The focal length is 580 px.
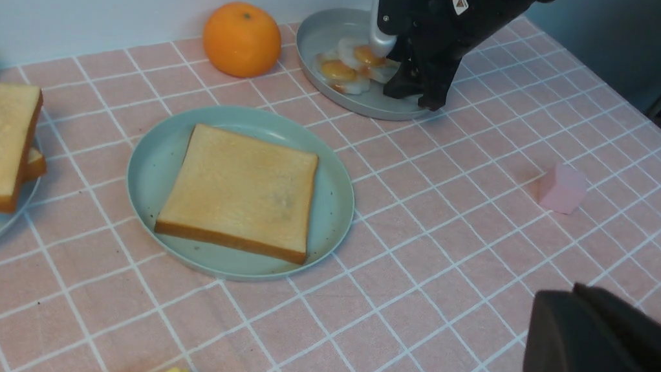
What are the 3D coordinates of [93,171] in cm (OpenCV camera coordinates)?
(-20.5, -1.2, 51.4)

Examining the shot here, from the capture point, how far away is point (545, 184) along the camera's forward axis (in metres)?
0.677

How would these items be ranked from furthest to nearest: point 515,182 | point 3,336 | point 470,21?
1. point 515,182
2. point 470,21
3. point 3,336

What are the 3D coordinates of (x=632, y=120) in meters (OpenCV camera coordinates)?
(0.471, -0.102, 0.904)

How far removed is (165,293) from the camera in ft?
1.488

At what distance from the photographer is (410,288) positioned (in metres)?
0.540

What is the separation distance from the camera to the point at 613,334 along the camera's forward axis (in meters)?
0.097

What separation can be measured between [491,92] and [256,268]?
479 millimetres

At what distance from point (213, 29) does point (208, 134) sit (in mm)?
139

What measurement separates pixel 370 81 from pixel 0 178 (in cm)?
39.8

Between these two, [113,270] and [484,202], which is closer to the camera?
[113,270]

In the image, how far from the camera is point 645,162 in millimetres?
824

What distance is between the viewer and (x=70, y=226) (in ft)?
1.536

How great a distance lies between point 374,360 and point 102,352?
20.6 cm

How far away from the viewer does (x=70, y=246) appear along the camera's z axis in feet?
1.494

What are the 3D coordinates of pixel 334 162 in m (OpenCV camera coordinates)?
(0.004, -0.024, 0.580)

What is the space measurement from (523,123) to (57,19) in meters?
0.577

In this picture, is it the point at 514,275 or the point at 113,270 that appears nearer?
the point at 113,270

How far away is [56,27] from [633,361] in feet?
1.907

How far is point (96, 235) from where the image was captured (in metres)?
0.470

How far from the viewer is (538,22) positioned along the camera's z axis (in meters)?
1.122

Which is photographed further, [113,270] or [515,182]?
[515,182]

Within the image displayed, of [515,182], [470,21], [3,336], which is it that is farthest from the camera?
[515,182]
